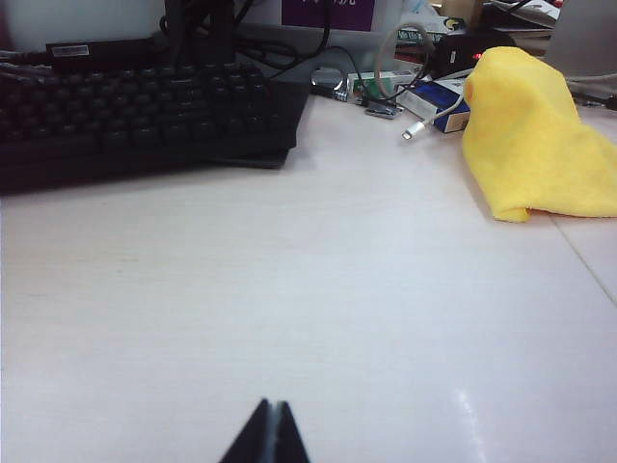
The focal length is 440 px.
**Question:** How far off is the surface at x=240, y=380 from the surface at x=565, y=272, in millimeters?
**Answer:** 241mm

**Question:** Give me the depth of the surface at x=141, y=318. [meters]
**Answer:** 0.261m

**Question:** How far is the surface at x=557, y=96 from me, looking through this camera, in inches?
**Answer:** 15.2in

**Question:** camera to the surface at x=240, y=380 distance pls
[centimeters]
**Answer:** 23.2cm

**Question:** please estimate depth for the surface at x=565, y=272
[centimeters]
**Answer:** 31.8cm

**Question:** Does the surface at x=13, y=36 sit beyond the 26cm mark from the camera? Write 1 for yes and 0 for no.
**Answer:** 1

